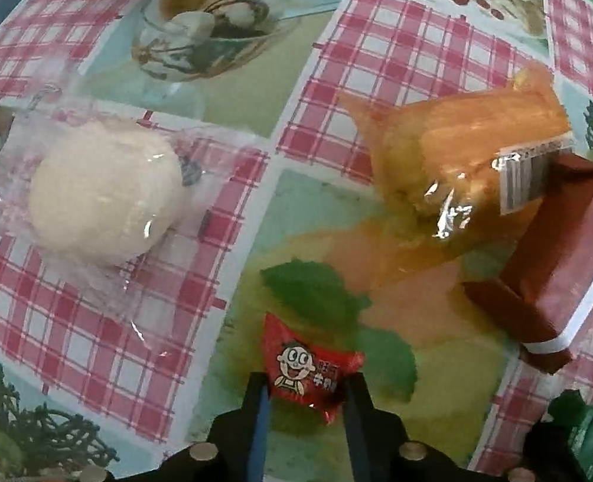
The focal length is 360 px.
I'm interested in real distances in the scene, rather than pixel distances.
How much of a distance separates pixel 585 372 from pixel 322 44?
7.27 inches

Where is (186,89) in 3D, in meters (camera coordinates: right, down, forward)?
(-0.047, -0.066, 0.141)

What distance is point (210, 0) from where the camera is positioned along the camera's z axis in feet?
0.508

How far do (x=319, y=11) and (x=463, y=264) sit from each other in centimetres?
13.3

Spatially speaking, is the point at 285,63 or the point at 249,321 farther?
the point at 285,63

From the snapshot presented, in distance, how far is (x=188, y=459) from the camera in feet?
0.230

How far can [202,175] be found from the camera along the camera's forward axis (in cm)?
13.2

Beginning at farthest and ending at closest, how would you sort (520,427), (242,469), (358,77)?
1. (358,77)
2. (520,427)
3. (242,469)

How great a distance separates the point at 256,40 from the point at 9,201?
0.447ft

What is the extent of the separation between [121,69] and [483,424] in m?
0.219

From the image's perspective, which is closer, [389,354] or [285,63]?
[389,354]

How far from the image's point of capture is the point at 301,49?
14.5 centimetres

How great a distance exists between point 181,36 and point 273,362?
15.1 centimetres

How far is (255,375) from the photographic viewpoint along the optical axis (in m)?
0.110

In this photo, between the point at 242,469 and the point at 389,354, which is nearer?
the point at 242,469

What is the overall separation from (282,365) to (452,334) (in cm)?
6.2

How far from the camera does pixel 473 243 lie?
12.6cm

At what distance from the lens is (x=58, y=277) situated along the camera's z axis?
124 millimetres

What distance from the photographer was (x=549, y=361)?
0.103 metres

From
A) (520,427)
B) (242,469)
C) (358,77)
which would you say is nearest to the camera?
(242,469)

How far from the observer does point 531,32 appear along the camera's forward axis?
15.2 centimetres

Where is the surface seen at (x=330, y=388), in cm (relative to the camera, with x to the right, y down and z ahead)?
(1.1, 4.6, 10.8)

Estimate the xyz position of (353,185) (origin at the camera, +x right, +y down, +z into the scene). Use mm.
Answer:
(21, -20, 131)
